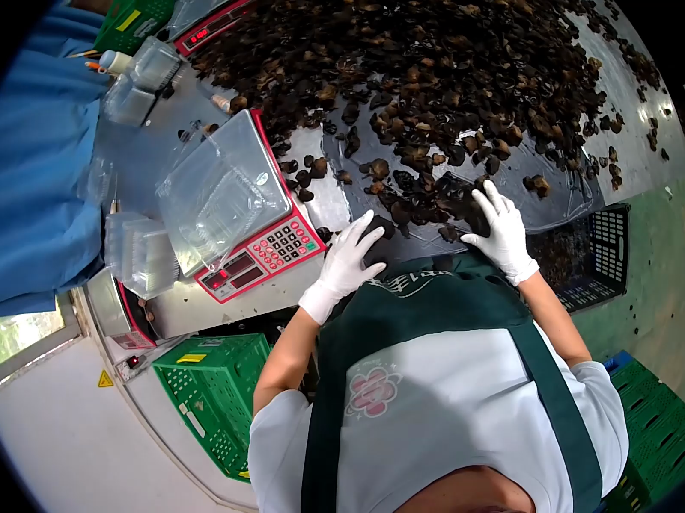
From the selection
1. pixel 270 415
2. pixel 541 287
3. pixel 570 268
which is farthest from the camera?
pixel 570 268

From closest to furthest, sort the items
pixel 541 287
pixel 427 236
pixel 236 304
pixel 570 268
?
pixel 541 287 → pixel 427 236 → pixel 236 304 → pixel 570 268

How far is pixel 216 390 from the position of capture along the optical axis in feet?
2.83

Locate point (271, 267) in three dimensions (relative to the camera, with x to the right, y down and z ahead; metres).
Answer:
(-0.140, 0.020, 0.506)

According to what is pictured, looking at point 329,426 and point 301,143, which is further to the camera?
point 301,143

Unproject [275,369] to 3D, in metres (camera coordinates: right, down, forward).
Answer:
(-0.111, 0.183, 0.390)

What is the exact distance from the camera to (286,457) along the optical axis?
0.19m

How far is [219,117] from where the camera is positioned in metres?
0.51

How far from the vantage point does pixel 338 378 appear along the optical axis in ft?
0.77

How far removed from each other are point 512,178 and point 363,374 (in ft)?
1.50

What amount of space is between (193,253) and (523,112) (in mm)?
727

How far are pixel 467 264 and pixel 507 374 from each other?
242mm

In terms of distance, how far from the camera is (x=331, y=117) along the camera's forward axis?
48.0cm

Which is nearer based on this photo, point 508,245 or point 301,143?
point 508,245

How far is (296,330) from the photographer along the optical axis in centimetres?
42.1

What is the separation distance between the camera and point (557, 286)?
845 mm

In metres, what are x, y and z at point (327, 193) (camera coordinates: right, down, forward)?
(-0.029, -0.125, 0.508)

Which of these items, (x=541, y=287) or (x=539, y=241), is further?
(x=539, y=241)

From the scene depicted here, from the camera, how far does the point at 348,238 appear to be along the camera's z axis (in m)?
0.45

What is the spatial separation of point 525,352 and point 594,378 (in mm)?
118

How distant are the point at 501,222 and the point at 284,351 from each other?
0.41 m

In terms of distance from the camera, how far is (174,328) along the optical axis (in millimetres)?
670

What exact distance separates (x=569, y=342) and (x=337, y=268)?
1.342 ft
